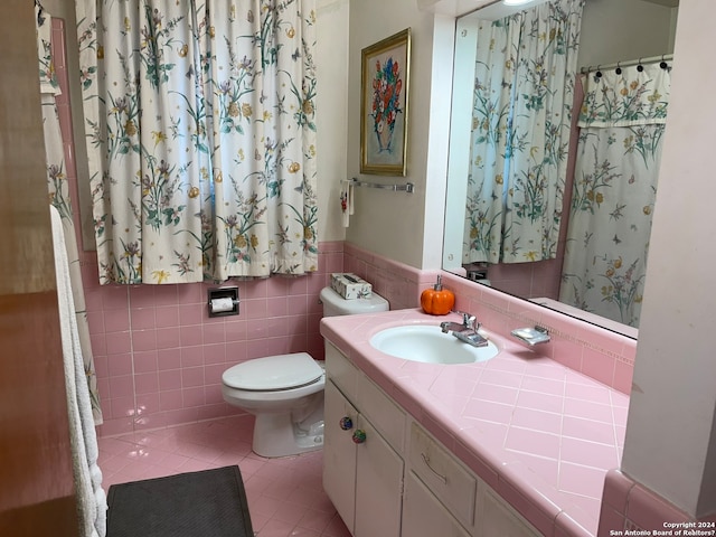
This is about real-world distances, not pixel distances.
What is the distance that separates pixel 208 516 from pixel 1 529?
1833mm

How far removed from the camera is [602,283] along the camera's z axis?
4.91 feet

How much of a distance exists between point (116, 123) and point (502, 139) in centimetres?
166

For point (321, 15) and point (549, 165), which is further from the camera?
point (321, 15)

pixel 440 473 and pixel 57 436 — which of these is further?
pixel 440 473

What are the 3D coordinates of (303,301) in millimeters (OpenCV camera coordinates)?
(-300, 183, 2807)

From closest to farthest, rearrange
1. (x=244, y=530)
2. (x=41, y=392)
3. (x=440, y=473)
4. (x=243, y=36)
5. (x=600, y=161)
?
1. (x=41, y=392)
2. (x=440, y=473)
3. (x=600, y=161)
4. (x=244, y=530)
5. (x=243, y=36)

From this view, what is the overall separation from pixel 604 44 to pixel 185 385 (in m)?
2.38

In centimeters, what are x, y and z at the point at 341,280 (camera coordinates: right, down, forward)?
(-8, 6, 250)

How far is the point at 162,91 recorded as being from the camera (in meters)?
2.28

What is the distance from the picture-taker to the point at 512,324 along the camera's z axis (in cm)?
172

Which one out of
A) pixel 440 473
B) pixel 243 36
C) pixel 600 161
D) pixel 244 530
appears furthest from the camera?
pixel 243 36

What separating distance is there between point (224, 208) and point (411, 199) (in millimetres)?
916

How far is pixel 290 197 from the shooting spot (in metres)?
2.58

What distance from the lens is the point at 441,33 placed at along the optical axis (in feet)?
6.42

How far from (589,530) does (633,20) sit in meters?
1.29

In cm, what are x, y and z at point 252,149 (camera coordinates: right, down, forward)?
(-52, -58, 249)

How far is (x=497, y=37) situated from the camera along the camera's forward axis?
189 cm

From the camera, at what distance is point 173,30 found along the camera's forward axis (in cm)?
226

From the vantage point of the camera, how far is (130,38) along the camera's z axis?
7.24 ft

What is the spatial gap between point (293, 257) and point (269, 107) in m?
0.75

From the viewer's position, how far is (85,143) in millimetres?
2301

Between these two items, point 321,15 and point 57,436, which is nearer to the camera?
point 57,436
